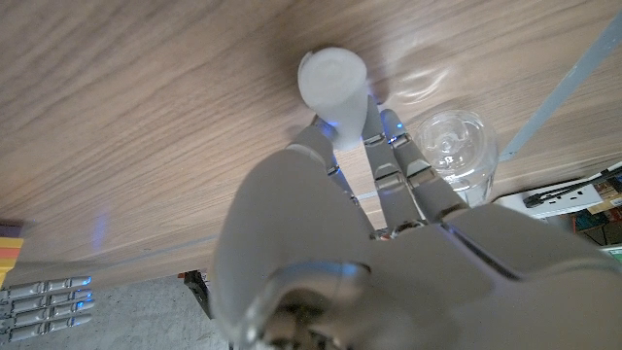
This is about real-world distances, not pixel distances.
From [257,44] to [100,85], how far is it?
0.09 meters

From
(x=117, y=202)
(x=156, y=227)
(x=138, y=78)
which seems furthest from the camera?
(x=156, y=227)

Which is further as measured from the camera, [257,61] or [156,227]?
[156,227]

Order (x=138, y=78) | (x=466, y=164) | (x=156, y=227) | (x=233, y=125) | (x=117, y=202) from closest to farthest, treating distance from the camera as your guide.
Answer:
(x=138, y=78) < (x=233, y=125) < (x=466, y=164) < (x=117, y=202) < (x=156, y=227)

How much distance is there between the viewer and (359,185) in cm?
28.5

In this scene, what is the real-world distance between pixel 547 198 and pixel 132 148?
610mm

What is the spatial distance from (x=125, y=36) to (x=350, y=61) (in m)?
0.11

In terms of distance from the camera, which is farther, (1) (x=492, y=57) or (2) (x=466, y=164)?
(2) (x=466, y=164)

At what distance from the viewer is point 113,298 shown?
34.45 inches

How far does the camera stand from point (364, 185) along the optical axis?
287mm

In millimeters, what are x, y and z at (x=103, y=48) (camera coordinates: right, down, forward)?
(-100, -61, 103)

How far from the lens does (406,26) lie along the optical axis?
11.3 cm

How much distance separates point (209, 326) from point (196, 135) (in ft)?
4.79

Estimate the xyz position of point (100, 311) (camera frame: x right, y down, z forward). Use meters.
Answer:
(-0.815, 0.445, 0.830)

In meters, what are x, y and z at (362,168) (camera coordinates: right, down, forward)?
(0.057, -0.018, 0.244)

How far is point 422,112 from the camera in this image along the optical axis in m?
0.17

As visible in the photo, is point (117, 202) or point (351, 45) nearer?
point (351, 45)

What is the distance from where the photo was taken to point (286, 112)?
155mm

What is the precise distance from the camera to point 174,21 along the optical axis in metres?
0.10

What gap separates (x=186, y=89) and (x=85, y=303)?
0.55 meters

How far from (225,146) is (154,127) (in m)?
0.05

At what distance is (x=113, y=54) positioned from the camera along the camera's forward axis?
10.6cm

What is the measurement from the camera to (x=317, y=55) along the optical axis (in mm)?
109
